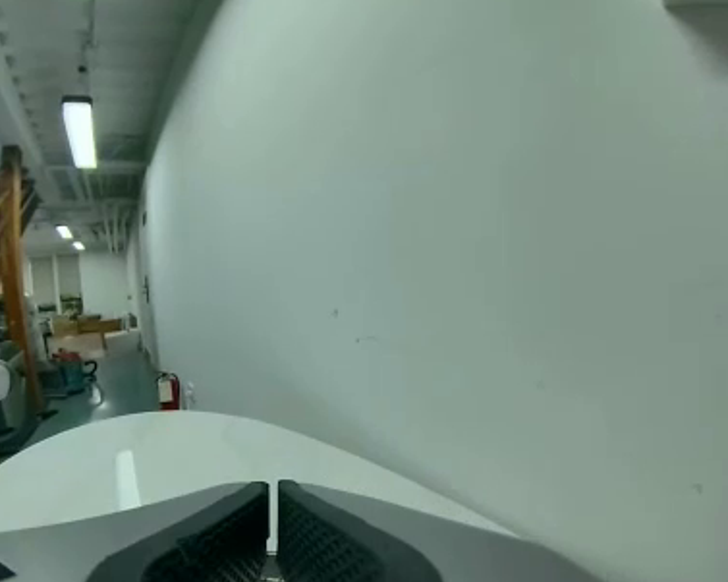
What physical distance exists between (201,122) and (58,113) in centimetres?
195.6

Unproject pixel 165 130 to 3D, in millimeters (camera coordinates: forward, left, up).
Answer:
(1698, 1327, 1229)

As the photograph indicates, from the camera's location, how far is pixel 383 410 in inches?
17.46

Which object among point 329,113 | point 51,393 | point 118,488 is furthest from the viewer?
point 51,393

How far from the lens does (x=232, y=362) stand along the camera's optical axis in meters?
0.894

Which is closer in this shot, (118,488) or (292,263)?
(118,488)

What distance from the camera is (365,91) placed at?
0.455m

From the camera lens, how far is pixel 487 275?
0.344m

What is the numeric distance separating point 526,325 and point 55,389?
3.401 m

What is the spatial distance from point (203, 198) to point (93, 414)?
2.158 m

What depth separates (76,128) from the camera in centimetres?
140.5

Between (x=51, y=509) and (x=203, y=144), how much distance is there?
129.1 cm

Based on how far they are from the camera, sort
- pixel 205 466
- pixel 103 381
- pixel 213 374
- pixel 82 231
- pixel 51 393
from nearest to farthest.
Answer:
pixel 205 466 → pixel 213 374 → pixel 51 393 → pixel 103 381 → pixel 82 231

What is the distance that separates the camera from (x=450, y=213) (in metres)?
0.375

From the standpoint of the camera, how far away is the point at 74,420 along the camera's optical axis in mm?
1434

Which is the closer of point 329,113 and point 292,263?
point 329,113

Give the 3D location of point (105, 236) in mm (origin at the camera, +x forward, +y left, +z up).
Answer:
(2946, 3351, 885)

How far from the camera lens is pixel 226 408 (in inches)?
37.82

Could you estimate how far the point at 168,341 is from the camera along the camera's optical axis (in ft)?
6.114

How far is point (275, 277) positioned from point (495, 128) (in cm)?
52.0

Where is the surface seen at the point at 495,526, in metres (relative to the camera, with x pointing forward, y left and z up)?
(0.292, -0.180, -0.272)

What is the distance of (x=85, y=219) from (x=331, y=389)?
4281 mm

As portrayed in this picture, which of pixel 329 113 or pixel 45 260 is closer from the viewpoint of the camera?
pixel 329 113
